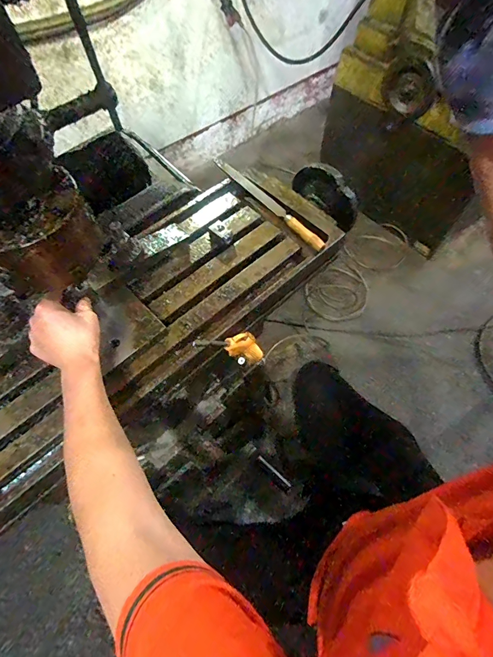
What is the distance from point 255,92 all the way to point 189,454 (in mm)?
2020

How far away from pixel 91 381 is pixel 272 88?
2149 millimetres

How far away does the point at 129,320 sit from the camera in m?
0.498

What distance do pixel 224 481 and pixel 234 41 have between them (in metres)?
1.900

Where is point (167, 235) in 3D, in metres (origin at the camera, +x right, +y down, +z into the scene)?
(-0.121, -0.143, 0.547)

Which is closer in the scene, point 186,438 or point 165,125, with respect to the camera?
point 186,438

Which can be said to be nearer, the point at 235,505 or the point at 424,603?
the point at 424,603

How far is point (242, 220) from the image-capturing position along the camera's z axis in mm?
608

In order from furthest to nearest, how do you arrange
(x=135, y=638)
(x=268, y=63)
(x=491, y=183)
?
1. (x=268, y=63)
2. (x=491, y=183)
3. (x=135, y=638)

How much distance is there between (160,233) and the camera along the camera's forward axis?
551 mm

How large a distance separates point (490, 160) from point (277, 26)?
6.943 feet

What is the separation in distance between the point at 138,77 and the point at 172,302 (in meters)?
1.421

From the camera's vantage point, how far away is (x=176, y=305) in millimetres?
539

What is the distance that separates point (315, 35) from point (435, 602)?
2399 millimetres

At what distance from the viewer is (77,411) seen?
1.147 feet

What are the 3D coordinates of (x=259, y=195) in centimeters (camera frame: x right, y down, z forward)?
(2.3, -23.4, 63.1)

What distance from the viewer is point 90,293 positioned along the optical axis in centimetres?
49.3

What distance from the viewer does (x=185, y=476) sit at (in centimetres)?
59.1

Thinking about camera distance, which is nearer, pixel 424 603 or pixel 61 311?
pixel 424 603

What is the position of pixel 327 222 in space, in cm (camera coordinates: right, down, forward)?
(14.1, -18.4, 61.9)

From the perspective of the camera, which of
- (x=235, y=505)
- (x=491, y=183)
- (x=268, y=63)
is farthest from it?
(x=268, y=63)

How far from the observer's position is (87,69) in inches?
53.19

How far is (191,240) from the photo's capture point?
58.8 cm
